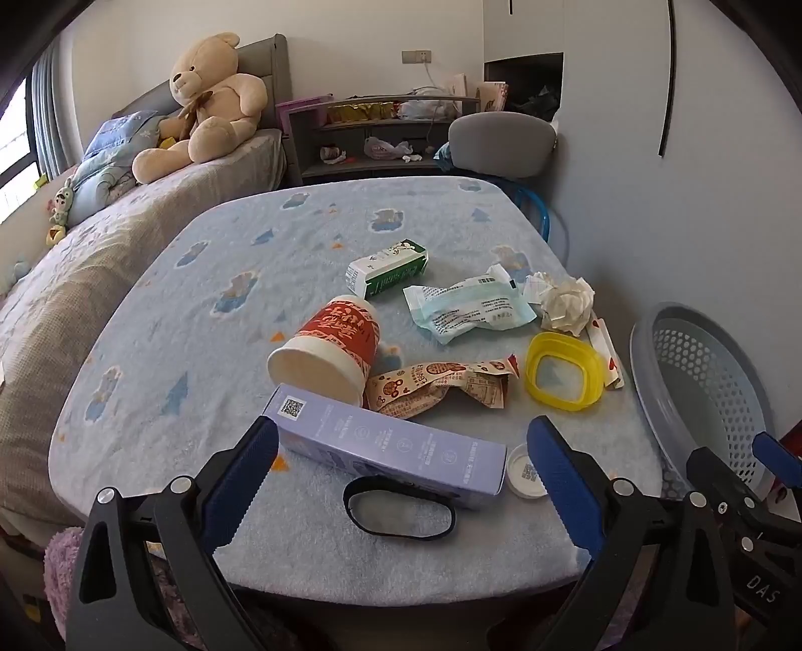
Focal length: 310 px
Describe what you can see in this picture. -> Two dark gripper arms with blue pads reach over a table covered in a pale blue patterned cloth, which holds assorted packaging and small items, with a grey basket to the right and a large teddy bear on a bed behind.
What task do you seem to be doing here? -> Probably clearing rubbish off the table into the basket.
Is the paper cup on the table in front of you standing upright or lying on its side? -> The paper cup is lying on its side.
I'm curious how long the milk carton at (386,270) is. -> Looks like 0.095 metres.
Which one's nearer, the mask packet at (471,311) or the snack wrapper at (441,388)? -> The snack wrapper is nearer.
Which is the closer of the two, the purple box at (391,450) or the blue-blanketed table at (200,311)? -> The purple box sits closer.
